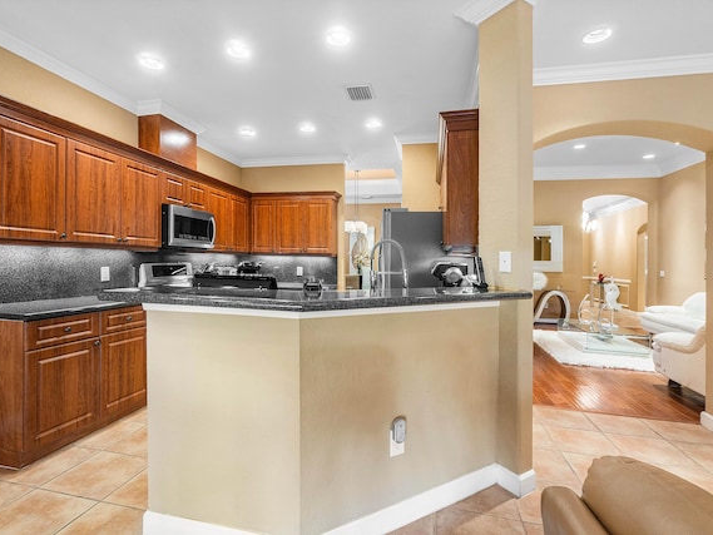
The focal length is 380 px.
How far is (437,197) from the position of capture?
504 centimetres

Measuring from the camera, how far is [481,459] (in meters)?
2.14

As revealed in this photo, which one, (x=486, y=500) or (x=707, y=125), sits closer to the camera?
(x=486, y=500)

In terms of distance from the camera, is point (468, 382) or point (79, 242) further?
point (79, 242)

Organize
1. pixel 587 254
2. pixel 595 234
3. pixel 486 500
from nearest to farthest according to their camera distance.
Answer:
1. pixel 486 500
2. pixel 587 254
3. pixel 595 234

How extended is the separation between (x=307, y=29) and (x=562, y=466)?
3348mm

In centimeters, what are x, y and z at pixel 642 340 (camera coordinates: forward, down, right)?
(583, 108, 424)

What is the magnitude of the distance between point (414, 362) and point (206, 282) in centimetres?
208

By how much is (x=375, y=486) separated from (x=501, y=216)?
158cm

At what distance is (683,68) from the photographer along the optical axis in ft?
9.53

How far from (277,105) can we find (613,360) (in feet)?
16.8

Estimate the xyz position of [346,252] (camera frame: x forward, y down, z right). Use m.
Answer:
(6.54, -0.26, -0.19)

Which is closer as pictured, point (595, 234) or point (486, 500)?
point (486, 500)

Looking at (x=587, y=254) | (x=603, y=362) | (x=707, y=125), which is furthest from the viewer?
(x=587, y=254)

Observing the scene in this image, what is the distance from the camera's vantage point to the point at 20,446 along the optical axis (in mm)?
2231

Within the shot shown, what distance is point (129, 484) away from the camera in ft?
7.04

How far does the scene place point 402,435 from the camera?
5.90 feet

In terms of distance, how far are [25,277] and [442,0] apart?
354 centimetres

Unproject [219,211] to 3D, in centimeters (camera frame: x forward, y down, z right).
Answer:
(496, -74, -181)

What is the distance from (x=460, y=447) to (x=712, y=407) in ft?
7.87

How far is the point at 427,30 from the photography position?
106 inches

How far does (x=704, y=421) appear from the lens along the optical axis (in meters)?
3.06

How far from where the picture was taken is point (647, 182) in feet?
24.1
